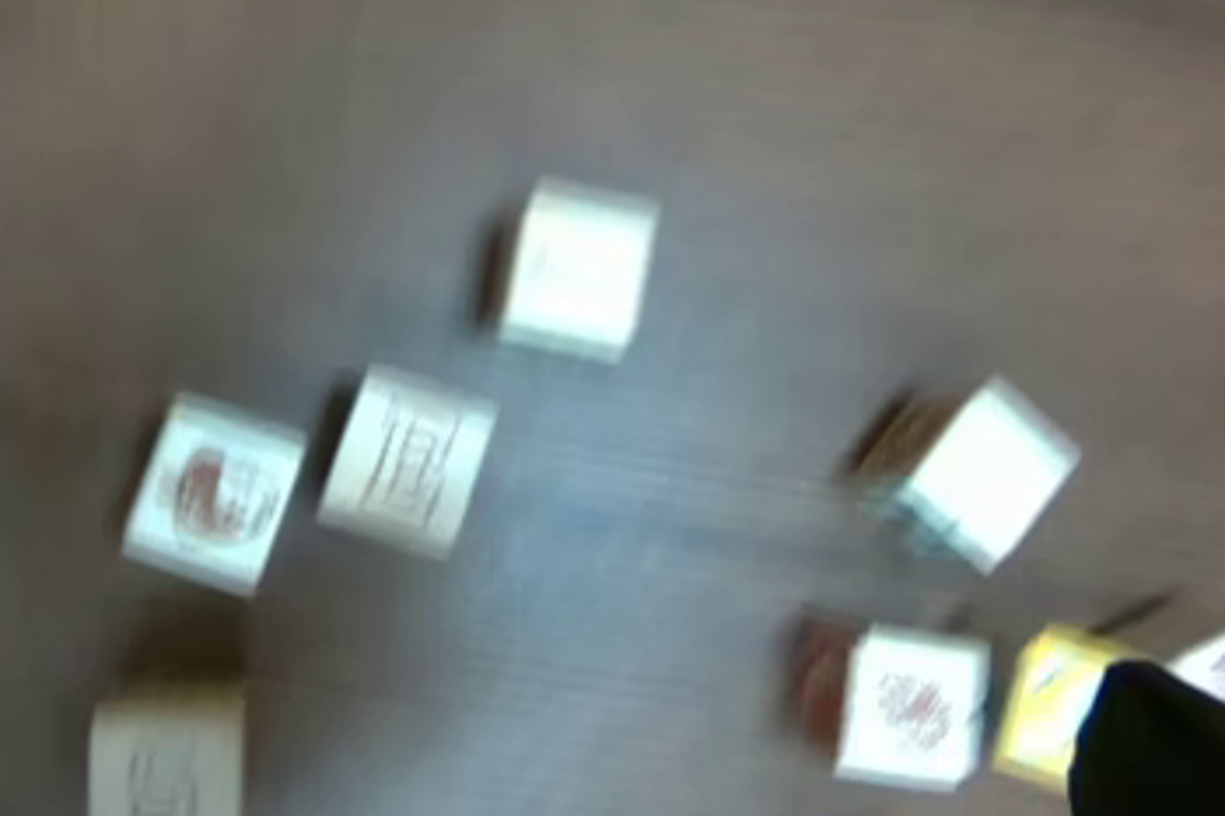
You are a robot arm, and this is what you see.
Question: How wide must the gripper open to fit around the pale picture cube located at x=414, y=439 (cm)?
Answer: 2.9 centimeters

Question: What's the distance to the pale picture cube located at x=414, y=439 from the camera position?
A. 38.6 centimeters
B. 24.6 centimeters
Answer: B

